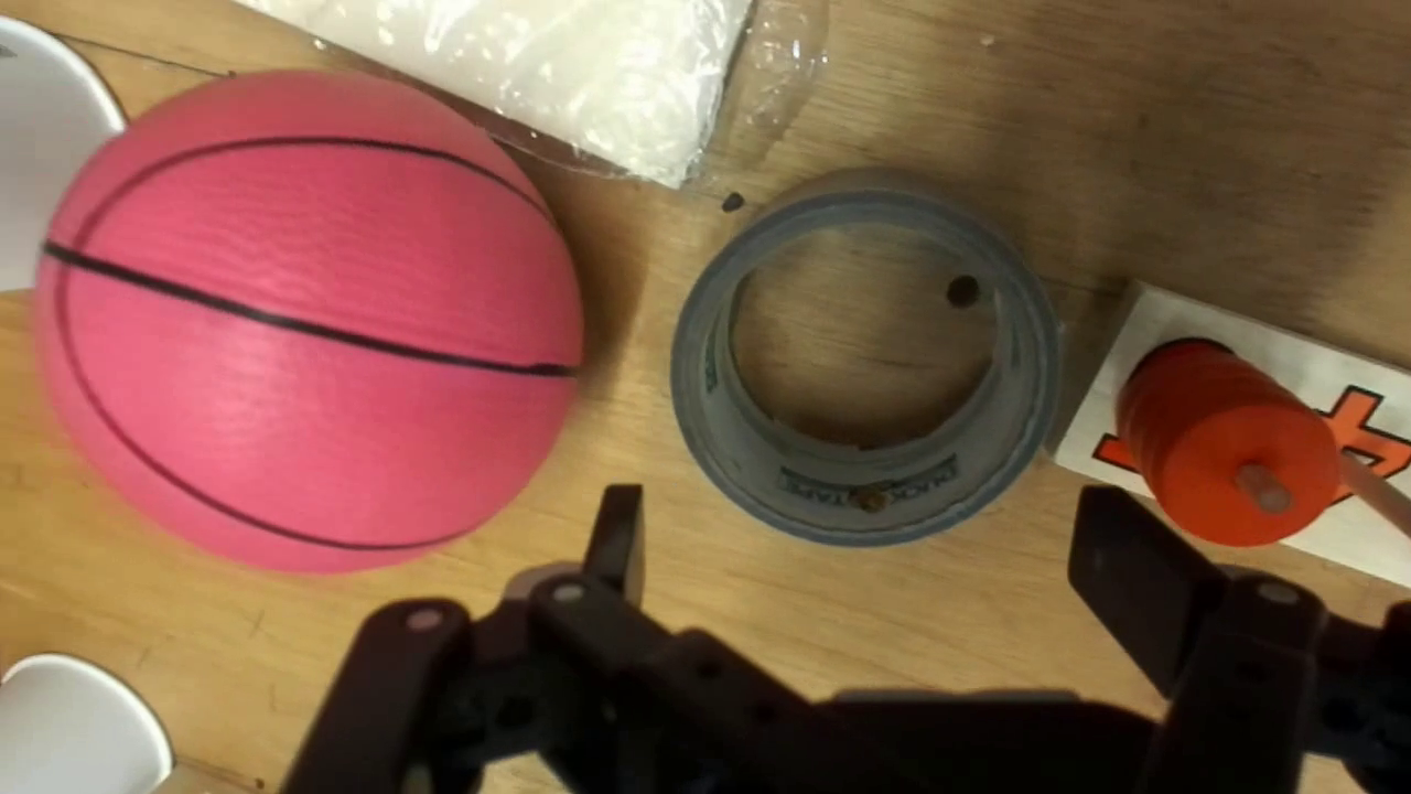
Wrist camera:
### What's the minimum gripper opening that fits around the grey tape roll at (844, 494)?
8.9 centimetres

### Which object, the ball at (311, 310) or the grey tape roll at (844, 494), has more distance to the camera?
the grey tape roll

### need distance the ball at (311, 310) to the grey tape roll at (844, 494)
13.8 centimetres

